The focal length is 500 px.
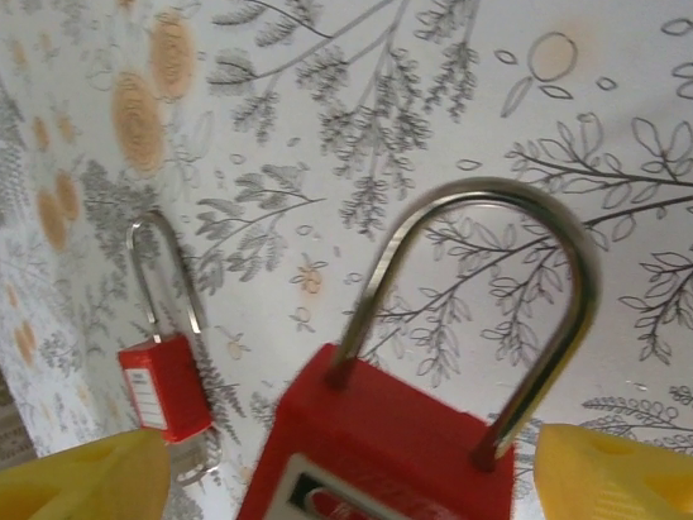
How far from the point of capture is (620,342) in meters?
0.102

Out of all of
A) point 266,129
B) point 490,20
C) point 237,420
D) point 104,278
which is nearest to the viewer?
point 490,20

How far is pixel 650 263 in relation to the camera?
0.094 meters

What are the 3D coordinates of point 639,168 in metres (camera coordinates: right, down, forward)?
(0.055, -0.017, 0.091)

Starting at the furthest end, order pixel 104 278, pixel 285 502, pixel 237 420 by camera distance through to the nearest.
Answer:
pixel 104 278 → pixel 237 420 → pixel 285 502

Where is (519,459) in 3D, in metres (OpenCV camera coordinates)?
(0.045, 0.052, 0.127)

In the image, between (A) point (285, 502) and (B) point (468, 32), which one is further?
(B) point (468, 32)

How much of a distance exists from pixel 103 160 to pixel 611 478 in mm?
245

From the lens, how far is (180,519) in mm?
305

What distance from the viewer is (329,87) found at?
0.135 metres

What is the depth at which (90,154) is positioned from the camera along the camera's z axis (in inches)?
9.73

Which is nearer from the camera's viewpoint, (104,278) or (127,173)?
(127,173)

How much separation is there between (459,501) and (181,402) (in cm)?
18.1

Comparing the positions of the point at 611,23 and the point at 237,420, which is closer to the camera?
the point at 611,23

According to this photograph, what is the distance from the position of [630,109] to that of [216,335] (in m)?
0.173

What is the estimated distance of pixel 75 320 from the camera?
1.100ft

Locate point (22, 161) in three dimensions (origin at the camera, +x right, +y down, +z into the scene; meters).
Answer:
(-0.212, -0.064, 0.320)

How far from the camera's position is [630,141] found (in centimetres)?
9.1

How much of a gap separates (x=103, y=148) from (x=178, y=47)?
0.087 meters

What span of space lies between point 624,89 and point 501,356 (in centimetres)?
6.5

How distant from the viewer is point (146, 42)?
0.188m

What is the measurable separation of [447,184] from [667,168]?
4.6 centimetres

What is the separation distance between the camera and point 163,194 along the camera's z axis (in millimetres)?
210
